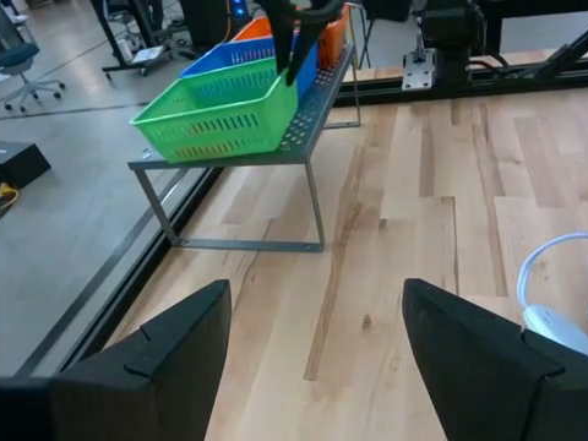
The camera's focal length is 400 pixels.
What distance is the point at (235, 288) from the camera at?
approx. 17.8 inches
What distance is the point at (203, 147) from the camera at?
approx. 16.0 inches
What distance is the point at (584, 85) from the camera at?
approx. 24.9 inches
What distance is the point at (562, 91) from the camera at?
approx. 25.1 inches
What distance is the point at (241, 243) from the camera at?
approx. 20.1 inches
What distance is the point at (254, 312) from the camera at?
approx. 16.5 inches
